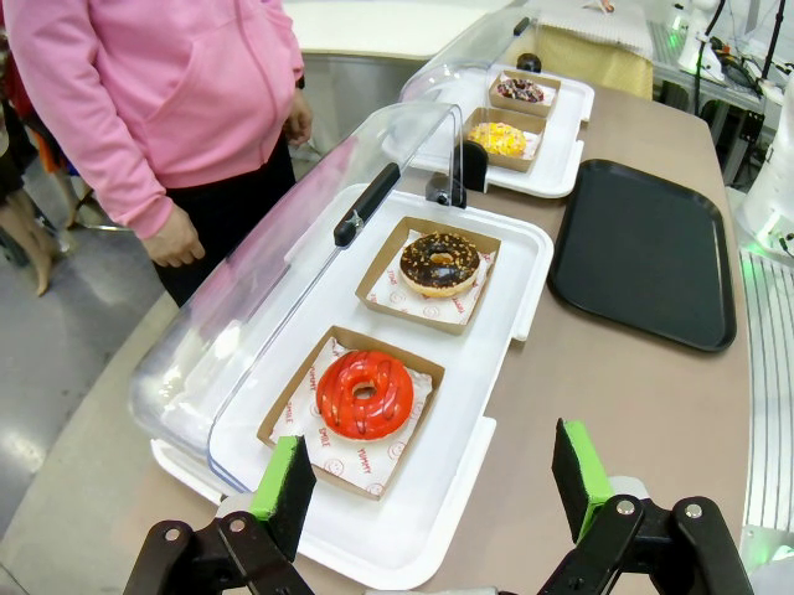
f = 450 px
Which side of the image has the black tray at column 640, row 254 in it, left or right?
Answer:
right
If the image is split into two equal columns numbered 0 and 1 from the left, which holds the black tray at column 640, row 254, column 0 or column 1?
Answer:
column 1
